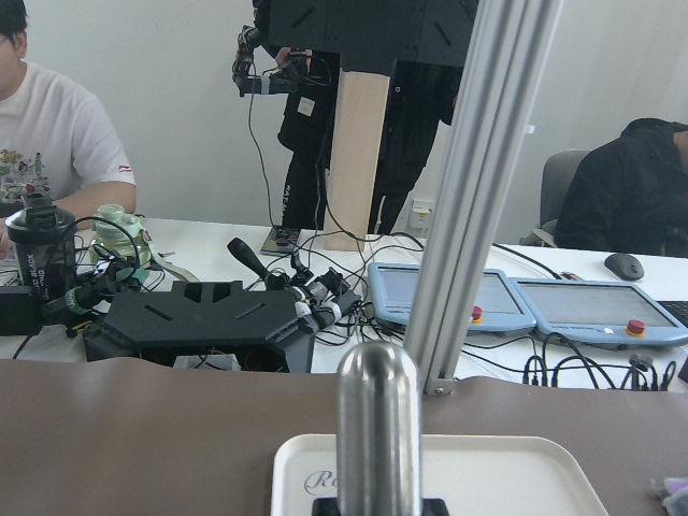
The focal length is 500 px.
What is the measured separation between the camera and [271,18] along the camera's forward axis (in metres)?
0.939

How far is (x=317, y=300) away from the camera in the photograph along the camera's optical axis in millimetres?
870

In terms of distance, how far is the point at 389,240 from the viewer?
4.140ft

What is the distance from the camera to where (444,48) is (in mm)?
980

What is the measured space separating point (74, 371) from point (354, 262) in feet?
2.155

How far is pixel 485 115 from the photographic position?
44.9 cm

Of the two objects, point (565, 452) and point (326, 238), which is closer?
point (565, 452)

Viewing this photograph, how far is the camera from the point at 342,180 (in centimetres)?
110.9

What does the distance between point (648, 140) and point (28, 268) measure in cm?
160.0

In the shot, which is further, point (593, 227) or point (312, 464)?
point (593, 227)

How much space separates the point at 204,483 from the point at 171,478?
3.0 cm

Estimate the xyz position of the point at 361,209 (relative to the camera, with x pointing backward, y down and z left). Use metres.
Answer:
(-1.139, -0.118, -0.039)

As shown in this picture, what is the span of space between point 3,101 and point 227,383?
0.995 m

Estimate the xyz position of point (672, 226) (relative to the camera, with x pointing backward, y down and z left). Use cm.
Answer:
(-151.1, -10.5, -99.4)

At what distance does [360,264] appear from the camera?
1118 millimetres

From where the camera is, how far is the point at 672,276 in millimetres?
1238

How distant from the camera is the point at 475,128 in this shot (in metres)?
0.454

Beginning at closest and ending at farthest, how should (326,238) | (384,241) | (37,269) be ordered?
1. (37,269)
2. (326,238)
3. (384,241)

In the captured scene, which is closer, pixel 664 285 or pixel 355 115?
pixel 355 115

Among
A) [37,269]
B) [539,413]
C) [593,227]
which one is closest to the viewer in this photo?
[539,413]

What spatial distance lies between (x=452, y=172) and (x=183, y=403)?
1.217 ft

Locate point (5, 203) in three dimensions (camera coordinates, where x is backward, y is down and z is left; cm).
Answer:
(-117.5, -13.5, 79.9)

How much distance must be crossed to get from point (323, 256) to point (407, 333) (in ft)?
1.923
